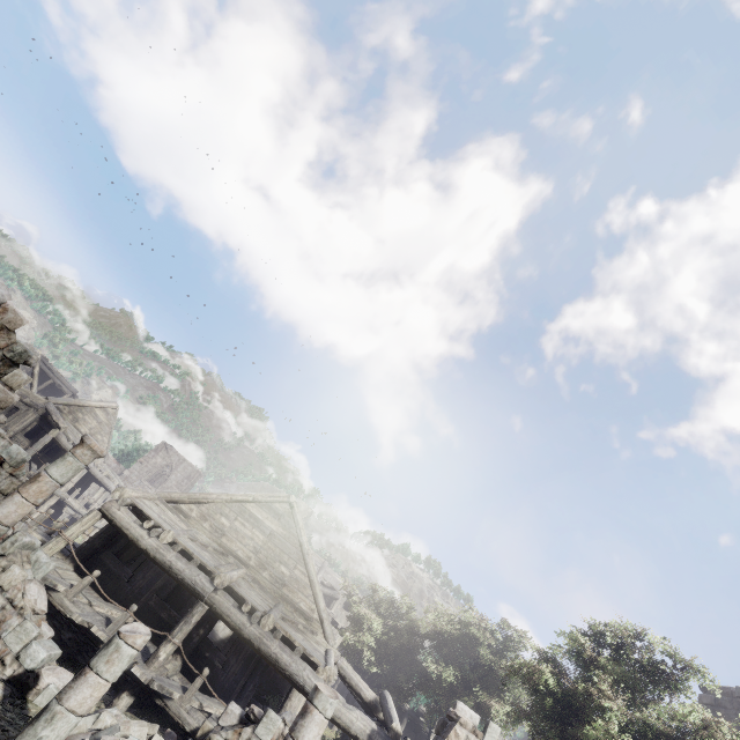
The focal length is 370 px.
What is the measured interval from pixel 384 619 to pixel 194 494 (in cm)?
1632

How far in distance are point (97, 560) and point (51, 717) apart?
832 centimetres

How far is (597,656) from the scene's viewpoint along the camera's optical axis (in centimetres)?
1124

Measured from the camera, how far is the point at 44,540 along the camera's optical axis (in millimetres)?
12453

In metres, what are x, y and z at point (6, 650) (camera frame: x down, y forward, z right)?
(5.95, 7.85, -7.72)

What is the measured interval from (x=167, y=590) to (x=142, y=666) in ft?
10.6

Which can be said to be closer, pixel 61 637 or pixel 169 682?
pixel 169 682

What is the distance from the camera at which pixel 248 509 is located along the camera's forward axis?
14.9 meters

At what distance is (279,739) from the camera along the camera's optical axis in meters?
8.04

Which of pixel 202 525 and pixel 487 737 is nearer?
pixel 487 737

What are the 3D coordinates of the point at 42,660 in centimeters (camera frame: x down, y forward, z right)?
(620, 789, -699)

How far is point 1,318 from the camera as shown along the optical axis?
734 centimetres

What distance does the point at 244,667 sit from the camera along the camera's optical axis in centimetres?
1199

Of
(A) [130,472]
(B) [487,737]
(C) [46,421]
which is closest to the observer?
(B) [487,737]

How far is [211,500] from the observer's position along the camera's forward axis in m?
14.8

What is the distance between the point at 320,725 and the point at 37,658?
6.40m

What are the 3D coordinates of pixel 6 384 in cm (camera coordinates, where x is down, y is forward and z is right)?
(32, 822, -808)

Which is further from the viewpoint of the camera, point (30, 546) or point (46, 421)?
point (46, 421)

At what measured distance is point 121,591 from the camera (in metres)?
12.3

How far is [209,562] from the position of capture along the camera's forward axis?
11898mm

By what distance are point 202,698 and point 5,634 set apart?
527cm

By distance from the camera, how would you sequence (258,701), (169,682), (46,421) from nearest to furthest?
(169,682)
(258,701)
(46,421)

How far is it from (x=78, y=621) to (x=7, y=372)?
6.52 metres
